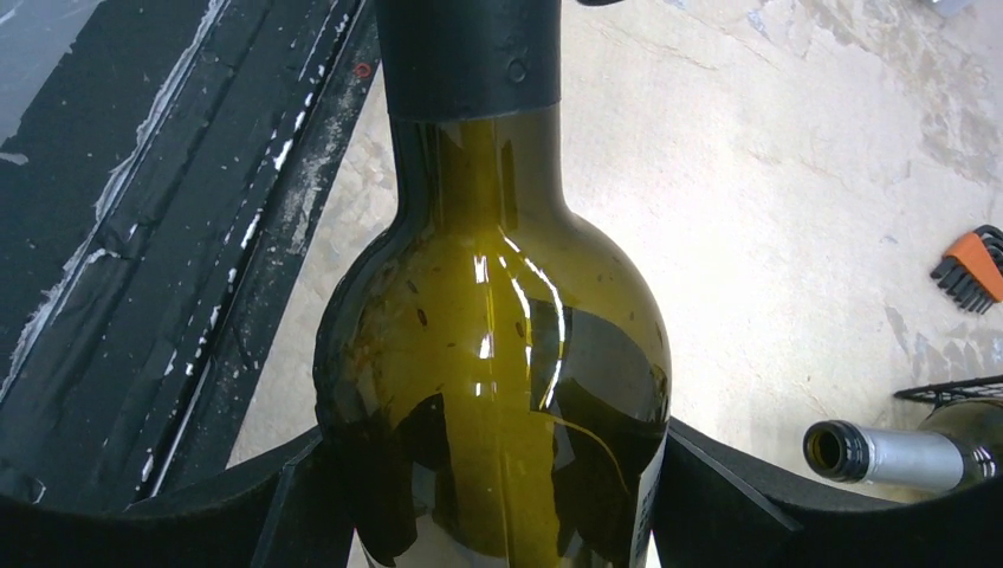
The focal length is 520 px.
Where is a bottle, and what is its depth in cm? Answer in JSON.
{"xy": [492, 381], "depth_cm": 7.8}
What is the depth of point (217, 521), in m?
0.066
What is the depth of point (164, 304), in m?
0.233
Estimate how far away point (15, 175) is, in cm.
22.8
